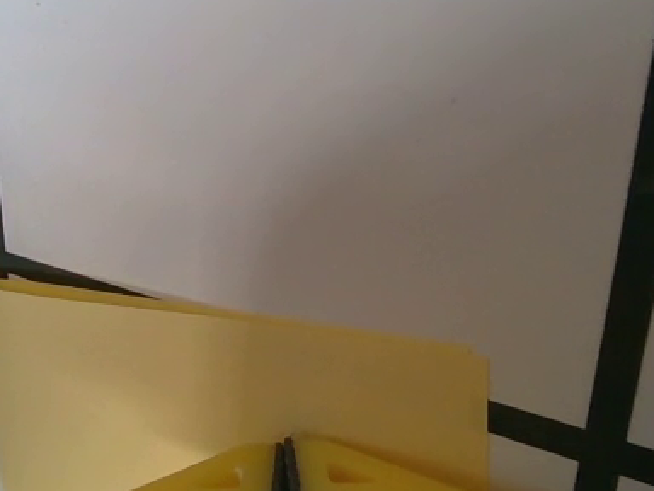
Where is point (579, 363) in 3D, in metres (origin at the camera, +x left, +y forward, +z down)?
(-0.026, 0.072, 0.012)

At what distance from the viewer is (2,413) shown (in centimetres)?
12.7

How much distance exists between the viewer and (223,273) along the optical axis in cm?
9.2

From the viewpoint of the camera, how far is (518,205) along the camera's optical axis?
71 mm

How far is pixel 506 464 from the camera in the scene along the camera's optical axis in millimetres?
79

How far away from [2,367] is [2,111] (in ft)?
0.16

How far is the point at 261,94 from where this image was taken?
8.2 cm

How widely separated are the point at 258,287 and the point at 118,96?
0.03 m

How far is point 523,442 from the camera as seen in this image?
0.08 metres

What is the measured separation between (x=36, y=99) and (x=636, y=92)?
8.3 cm

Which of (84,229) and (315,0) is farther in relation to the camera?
(84,229)

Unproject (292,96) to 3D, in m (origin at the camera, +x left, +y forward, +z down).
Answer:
(0.004, 0.080, -0.018)

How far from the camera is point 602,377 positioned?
0.234 ft

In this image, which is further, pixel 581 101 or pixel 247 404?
pixel 247 404

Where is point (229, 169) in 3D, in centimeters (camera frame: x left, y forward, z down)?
(1.3, 8.7, -1.0)

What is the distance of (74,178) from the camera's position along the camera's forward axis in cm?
10.2

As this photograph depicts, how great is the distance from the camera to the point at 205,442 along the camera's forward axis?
0.10 m

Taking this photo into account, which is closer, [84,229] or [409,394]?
[409,394]

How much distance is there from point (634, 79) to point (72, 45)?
0.242 feet

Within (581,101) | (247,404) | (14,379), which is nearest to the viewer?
(581,101)

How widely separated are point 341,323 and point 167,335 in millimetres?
29

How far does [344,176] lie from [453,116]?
0.01 metres

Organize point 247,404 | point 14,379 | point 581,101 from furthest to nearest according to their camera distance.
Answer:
point 14,379 > point 247,404 > point 581,101
